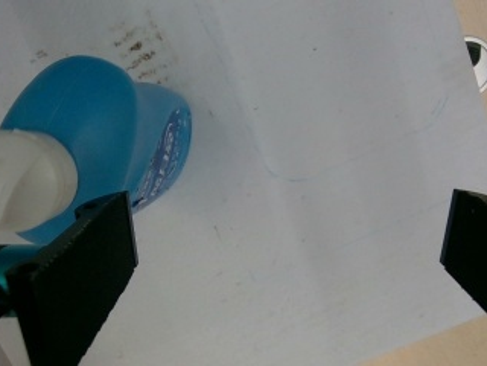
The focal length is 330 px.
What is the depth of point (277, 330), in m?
0.320
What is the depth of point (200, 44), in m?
0.280
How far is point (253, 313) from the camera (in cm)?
31.7
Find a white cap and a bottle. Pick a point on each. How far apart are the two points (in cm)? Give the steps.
White cap: at (15, 185), depth ≈ 10.3 cm
Bottle: at (90, 141), depth ≈ 13.2 cm
Gap across the image ≈ 2.0 cm
Depth gap = 13.2 - 10.3 = 2.9 cm
Total distance = sqrt(gap across the image^2 + depth gap^2) = sqrt(2.0^2 + 2.9^2) = 3.5 cm
